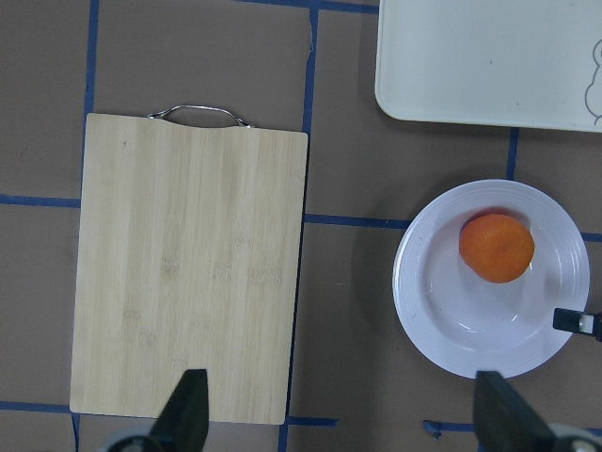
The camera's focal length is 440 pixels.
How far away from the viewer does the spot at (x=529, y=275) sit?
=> 51.2cm
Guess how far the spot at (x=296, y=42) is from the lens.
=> 48.9cm
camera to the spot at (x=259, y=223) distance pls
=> 48.7cm
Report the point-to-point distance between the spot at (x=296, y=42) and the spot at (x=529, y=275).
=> 38.1cm
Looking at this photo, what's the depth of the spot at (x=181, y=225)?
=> 48.3cm
